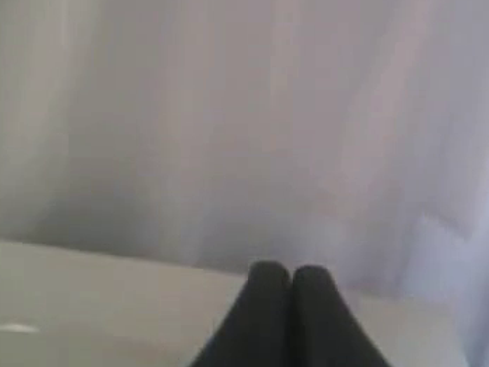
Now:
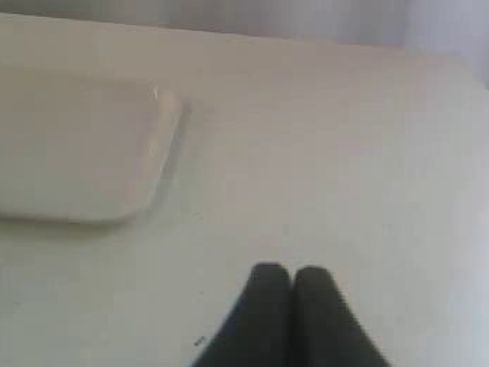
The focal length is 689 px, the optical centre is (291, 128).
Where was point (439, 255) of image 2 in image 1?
out of view
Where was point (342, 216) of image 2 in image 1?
out of view
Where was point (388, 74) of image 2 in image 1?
[387, 330]
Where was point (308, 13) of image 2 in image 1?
[323, 255]
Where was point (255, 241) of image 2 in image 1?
out of view
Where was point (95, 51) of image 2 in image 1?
[144, 300]
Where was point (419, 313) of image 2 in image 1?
out of view
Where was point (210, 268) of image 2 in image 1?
out of view
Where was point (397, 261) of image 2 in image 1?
out of view
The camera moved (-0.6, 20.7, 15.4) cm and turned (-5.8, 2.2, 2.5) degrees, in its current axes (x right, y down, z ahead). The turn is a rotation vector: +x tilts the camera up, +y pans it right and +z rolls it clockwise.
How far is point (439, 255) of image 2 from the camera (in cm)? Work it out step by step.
Same point in image 1: out of view, so can't triangulate
Depth by eye ≈ 45.6 cm
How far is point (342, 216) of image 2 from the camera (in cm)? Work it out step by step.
Same point in image 1: out of view, so can't triangulate
Depth by eye ≈ 48.5 cm
